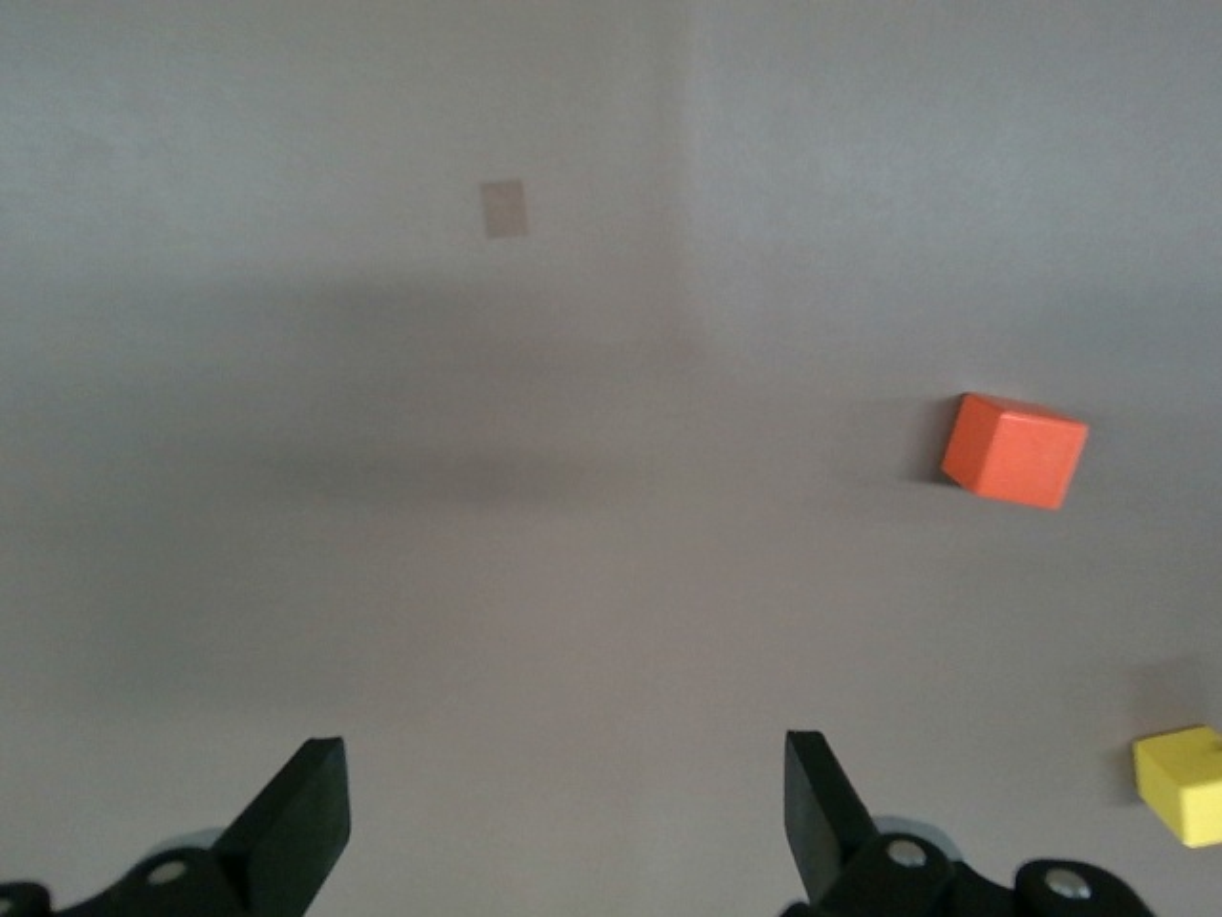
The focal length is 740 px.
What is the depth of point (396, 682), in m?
0.501
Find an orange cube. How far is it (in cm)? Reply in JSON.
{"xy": [1012, 453], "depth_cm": 39.6}
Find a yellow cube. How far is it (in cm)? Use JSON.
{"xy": [1184, 784], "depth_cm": 46.6}
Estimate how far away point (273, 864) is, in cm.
11.8
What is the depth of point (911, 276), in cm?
41.4
